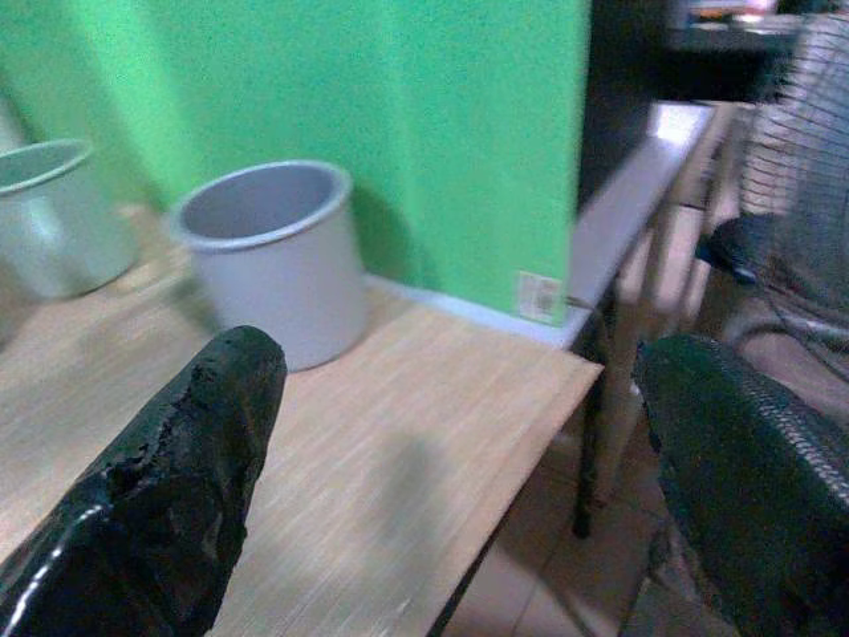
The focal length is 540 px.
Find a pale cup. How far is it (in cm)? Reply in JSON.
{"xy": [47, 212], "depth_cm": 30.9}
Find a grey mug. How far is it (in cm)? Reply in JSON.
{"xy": [272, 259], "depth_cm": 21.6}
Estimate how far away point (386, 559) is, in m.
0.179
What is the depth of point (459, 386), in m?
0.239
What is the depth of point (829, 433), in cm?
6.3
